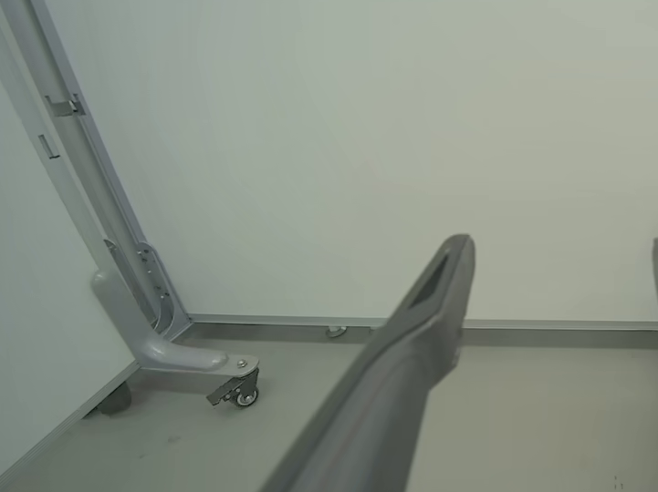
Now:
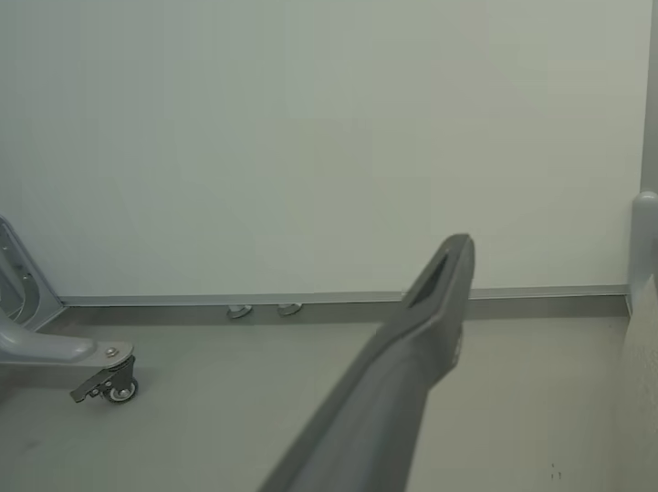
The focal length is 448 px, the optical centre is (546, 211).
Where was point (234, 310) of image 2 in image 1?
[332, 330]
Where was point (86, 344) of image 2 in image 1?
[220, 356]
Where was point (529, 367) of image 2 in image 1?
[591, 392]
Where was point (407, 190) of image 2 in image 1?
[493, 236]
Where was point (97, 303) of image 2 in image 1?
[220, 320]
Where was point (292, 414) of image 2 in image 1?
hidden
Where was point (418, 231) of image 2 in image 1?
[499, 270]
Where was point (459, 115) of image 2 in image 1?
[542, 176]
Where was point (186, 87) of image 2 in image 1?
[323, 149]
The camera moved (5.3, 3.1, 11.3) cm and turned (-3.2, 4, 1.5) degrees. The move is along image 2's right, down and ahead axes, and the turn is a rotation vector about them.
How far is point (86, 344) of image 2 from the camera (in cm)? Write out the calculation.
Same point in image 1: (220, 356)
Lens distortion: too large to triangulate
Depth by eye ≈ 59.9 cm
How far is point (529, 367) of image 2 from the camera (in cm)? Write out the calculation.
Same point in image 1: (591, 392)
Lens distortion: small
With the camera's turn undone = (591, 392) rotated by (3.2, -4, -1.5) degrees = (563, 362)
Disparity in x = 563 − 529 = 34 px
Pixels from centre = 563 − 546 = 17 px
Depth = (focal length × move right − pixels from centre × move ahead) / disparity = (448 × 5.3 − 17 × 11.3) / 34 = (2374.4 − 192.1) / 34 = 2182.3 / 34 = 64.2 cm
